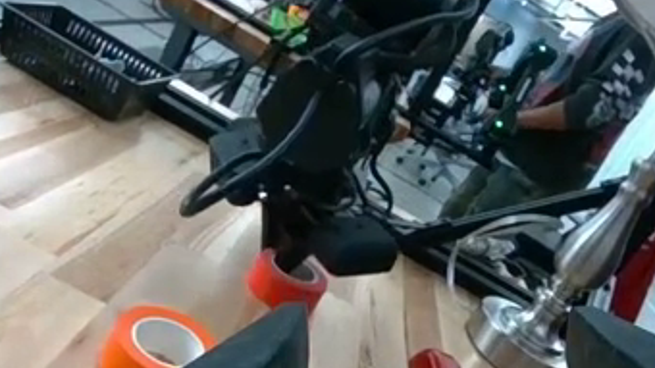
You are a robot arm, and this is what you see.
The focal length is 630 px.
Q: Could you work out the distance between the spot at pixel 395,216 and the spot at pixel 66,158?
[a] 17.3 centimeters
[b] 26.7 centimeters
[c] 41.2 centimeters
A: c
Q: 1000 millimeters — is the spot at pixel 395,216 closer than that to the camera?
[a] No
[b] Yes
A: b
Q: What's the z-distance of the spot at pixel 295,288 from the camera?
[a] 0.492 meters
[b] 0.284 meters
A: a
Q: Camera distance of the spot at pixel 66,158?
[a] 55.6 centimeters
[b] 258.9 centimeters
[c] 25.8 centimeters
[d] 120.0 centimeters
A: a
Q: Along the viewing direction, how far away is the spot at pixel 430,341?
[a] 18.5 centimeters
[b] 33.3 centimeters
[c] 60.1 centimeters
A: c
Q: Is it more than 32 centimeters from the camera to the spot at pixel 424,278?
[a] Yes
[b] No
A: a
